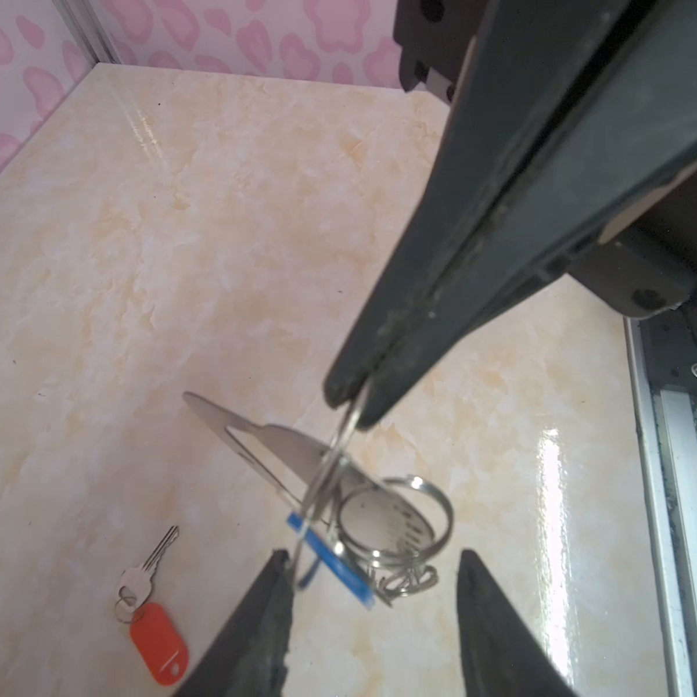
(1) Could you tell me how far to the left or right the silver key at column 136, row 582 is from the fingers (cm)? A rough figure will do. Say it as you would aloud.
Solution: sixteen centimetres left
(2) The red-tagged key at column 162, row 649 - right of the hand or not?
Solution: no
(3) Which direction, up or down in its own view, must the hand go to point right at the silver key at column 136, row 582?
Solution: down
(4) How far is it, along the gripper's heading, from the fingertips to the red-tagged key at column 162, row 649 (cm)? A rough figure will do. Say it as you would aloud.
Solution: eight centimetres
